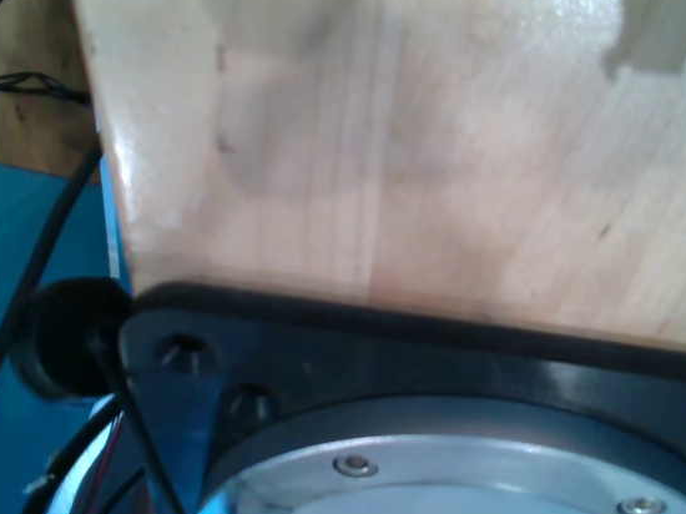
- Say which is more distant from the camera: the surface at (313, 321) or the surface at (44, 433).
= surface at (44, 433)
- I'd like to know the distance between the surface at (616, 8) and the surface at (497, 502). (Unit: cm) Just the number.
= 8.7
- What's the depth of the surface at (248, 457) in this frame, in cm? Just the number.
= 14.5
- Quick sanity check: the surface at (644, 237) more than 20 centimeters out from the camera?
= no
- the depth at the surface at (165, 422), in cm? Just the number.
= 16.2
